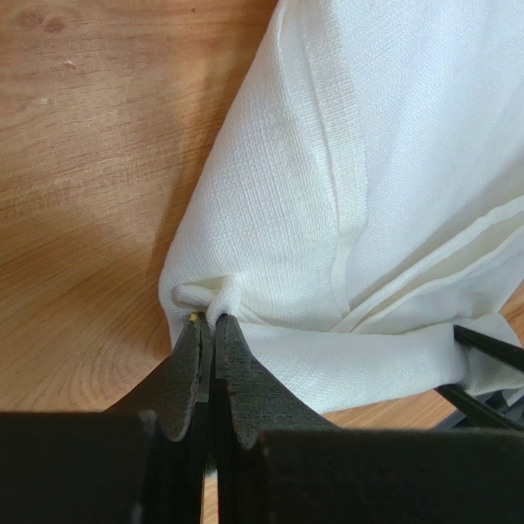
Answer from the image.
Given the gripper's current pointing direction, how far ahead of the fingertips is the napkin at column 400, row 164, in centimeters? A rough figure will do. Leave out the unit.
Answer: 7
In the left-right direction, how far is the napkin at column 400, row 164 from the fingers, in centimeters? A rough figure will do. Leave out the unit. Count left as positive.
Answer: -7
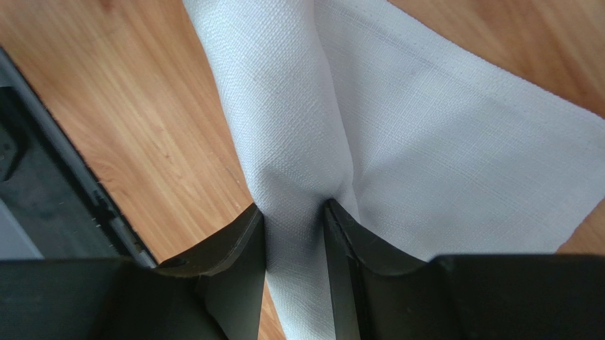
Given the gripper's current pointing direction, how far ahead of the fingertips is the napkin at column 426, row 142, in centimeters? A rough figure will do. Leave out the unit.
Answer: 1
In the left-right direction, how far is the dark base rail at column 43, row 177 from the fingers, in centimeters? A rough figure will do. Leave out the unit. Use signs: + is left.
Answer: +23
